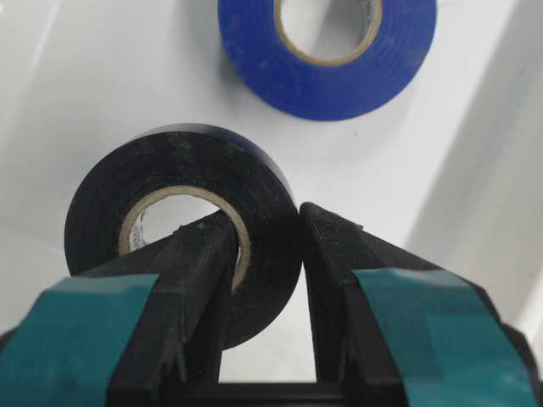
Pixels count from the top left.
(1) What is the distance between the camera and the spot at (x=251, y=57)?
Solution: 19.0 cm
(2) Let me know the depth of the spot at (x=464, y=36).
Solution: 20.9 cm
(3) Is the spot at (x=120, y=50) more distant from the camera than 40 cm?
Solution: no
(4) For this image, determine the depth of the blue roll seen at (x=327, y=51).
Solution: 20.2 cm
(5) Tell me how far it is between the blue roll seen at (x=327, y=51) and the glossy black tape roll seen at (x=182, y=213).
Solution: 8.2 cm
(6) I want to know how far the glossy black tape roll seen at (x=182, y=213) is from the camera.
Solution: 21.0 cm
